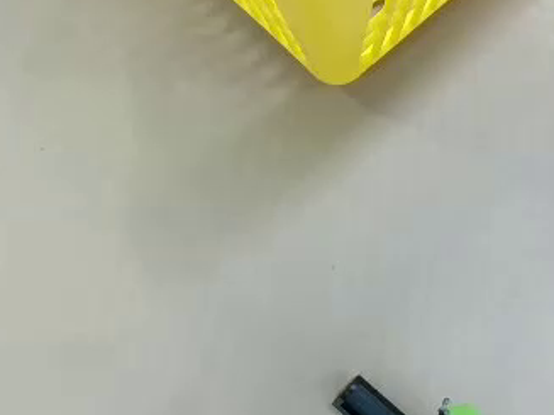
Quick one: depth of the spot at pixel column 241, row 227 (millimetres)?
254mm
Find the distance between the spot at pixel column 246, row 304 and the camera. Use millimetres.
247mm
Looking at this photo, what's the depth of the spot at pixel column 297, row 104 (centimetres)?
26.1cm
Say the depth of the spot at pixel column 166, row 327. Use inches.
9.8in
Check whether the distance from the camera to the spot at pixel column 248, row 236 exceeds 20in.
no
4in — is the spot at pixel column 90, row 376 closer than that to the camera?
no
